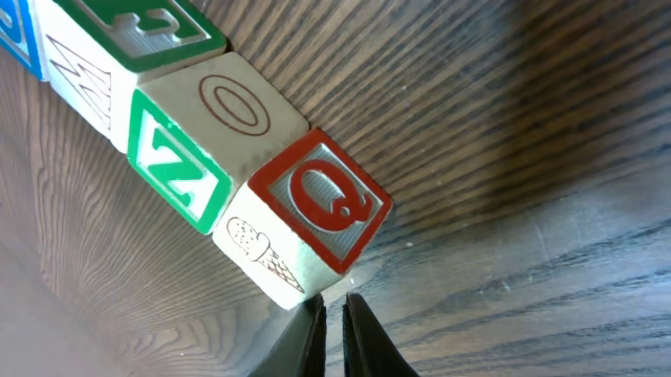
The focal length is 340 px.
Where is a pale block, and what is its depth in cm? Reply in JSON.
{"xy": [308, 209], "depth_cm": 7.7}
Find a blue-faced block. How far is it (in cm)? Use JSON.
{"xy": [19, 25], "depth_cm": 8.2}
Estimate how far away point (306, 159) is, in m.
0.084
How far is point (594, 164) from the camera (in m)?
0.064
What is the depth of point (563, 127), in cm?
6.4
